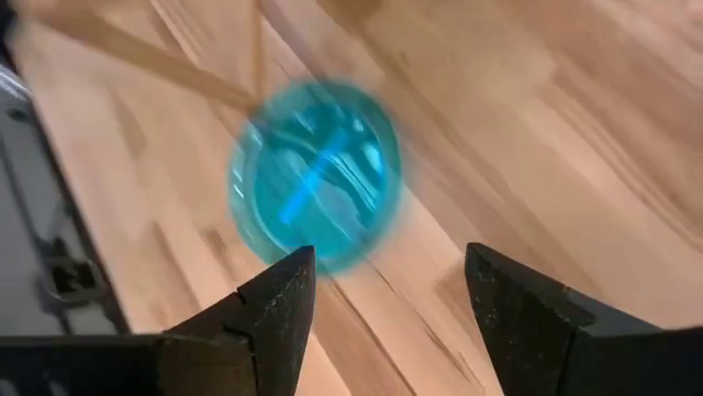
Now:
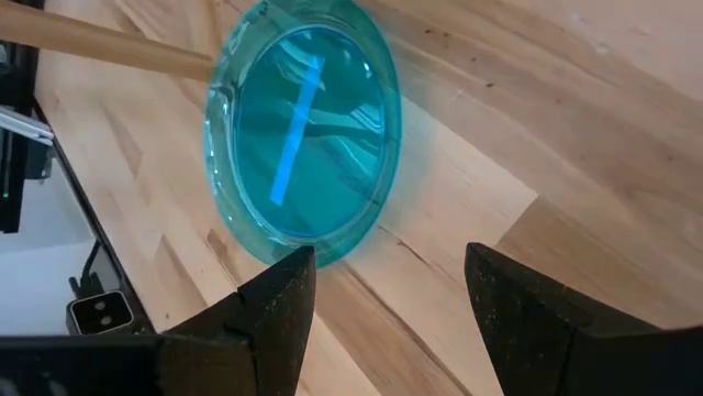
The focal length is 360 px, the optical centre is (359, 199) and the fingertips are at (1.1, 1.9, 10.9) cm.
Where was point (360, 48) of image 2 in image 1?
[376, 137]
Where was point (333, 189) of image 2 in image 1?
[335, 226]
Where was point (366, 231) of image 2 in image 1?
[355, 260]
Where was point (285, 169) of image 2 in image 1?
[297, 200]
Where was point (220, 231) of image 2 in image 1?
[222, 231]
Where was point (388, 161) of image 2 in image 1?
[381, 219]
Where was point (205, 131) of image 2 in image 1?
[238, 157]
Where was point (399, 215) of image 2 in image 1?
[381, 254]
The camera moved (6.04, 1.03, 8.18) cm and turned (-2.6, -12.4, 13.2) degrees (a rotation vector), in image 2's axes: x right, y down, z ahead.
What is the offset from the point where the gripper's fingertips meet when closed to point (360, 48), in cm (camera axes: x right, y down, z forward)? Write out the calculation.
Match in image 1: (376, 137)
Lens distortion: small
Without the rotation = (376, 137) rotated by (2.6, 12.4, -13.2) degrees = (439, 106)
Shift in x = 439 - 360 = 79 px
Pixels from centre = 439 - 359 = 80 px
Depth = (focal length × move right - pixels from centre × move ahead) / shift = (360 × 6.04 - 80 × 8.18) / 79 = (2174.4 - 654.4) / 79 = 1520 / 79 = 19.2 cm
Right of the camera = (x - centre x) × depth / focal length = (360 - 359) × 19.2 / 360 = 0.1 cm
Down from the camera = (y - centre y) × depth / focal length = (48 - 199) × 19.2 / 360 = -8.1 cm
From the fingertips = (right, down, depth) - fingertips = (0.1, -8.1, 19.2) - (1.1, 1.9, 10.9) = (-1.0, -10.0, 8.3) cm
Is that point where the fingertips would close? no
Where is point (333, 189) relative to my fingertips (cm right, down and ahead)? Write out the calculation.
Match in image 1: (335, 226)
Lens distortion: small
Without the rotation = (335, 226) rotated by (2.6, 12.4, -13.2) degrees = (418, 206)
Shift in x = 418 - 333 = 85 px
Pixels from centre = 418 - 359 = 59 px
Depth = (focal length × move right - pixels from centre × move ahead) / shift = (360 × 6.04 - 59 × 8.18) / 85 = (2174.4 - 482.62) / 85 = 1691.78 / 85 = 19.9 cm
Right of the camera = (x - centre x) × depth / focal length = (333 - 359) × 19.9 / 360 = -1.4 cm
Down from the camera = (y - centre y) × depth / focal length = (189 - 199) × 19.9 / 360 = -0.6 cm
From the fingertips = (right, down, depth) - fingertips = (-1.4, -0.6, 19.9) - (1.1, 1.9, 10.9) = (-2.5, -2.5, 9.0) cm
Is that point where the fingertips would close? no
